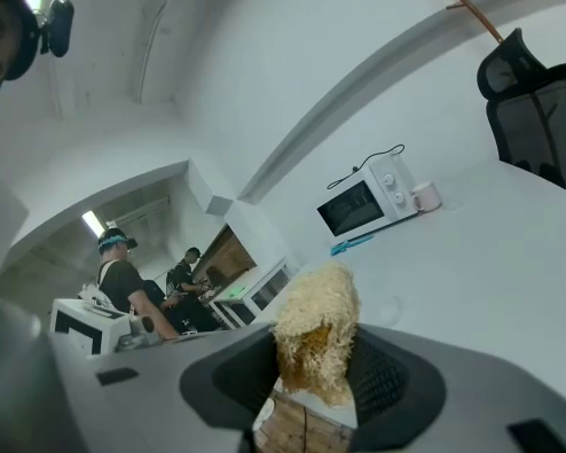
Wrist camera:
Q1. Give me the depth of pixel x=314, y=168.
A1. approximately 1.21 m

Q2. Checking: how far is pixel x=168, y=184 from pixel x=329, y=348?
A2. approximately 3.81 m

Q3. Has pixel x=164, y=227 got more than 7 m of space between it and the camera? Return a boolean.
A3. false

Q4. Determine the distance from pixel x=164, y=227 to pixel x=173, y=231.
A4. approximately 0.64 m

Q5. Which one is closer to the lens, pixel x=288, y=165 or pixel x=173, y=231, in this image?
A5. pixel x=288, y=165

